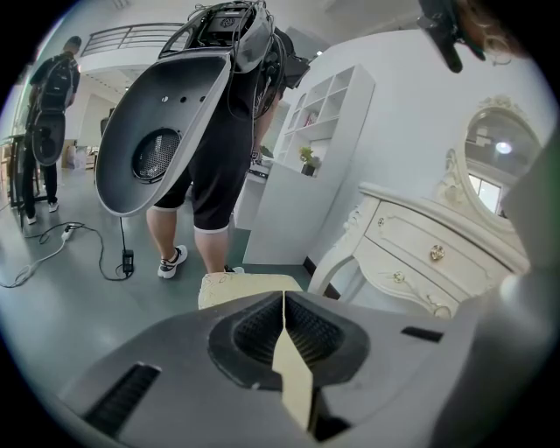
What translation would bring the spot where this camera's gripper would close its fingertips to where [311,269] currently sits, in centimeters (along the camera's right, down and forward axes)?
(26.7, 35.6, 103.8)

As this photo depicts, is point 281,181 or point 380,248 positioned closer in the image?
point 380,248

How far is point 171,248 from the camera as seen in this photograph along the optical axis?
1.963ft

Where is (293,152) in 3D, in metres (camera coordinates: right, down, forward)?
(0.147, -0.827, 1.406)

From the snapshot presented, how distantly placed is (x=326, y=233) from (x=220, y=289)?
0.97 m

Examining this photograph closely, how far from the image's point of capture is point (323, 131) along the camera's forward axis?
1.09 metres

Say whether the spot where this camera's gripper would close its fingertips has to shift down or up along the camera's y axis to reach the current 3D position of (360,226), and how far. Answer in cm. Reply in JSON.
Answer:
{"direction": "up", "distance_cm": 4.7}

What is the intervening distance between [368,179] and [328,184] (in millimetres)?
295

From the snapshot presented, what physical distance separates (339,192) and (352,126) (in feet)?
1.80

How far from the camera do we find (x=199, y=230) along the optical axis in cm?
48.0

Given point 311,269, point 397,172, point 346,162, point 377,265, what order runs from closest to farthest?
point 377,265, point 397,172, point 346,162, point 311,269

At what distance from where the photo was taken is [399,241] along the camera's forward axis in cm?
26.2

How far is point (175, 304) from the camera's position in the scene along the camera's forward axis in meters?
0.49

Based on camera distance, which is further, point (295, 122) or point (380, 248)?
point (295, 122)

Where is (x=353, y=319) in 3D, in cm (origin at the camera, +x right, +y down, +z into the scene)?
(3.8, 5.0, 5.5)

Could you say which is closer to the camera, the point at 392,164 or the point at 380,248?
the point at 380,248

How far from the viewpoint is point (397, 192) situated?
0.28m

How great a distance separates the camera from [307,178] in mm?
872

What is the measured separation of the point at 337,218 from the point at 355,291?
1.815 feet

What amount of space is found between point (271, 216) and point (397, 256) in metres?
0.74

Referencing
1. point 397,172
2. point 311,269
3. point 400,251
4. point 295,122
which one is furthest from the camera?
point 295,122

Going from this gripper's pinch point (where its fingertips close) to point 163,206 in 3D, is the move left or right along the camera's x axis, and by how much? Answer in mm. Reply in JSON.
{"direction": "left", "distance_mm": 541}

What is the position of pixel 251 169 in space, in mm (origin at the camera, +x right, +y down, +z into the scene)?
(-173, -327, 739)

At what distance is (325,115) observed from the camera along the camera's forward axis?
37.85 inches

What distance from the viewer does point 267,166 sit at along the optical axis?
2.565 feet

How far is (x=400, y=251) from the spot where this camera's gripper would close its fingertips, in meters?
0.32

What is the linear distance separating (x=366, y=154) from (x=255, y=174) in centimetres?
82.2
